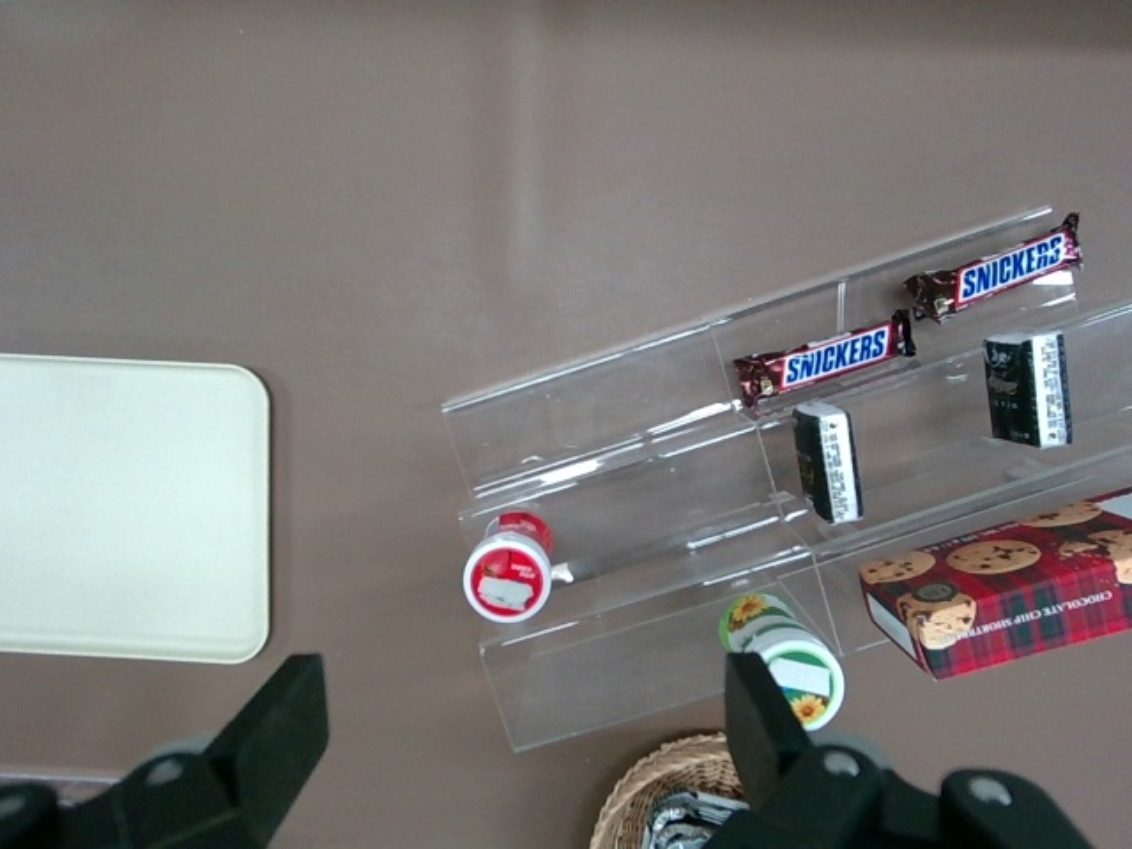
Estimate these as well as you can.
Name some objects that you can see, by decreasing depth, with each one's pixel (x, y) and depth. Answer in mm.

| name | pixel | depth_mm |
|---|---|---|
| wicker basket | [701, 763] | 601 |
| clear acrylic tray | [665, 501] | 588 |
| chocolate bar | [772, 374] | 499 |
| small black box | [823, 432] | 437 |
| red white container | [508, 573] | 436 |
| chocolate bar | [1026, 374] | 427 |
| green white container | [810, 678] | 343 |

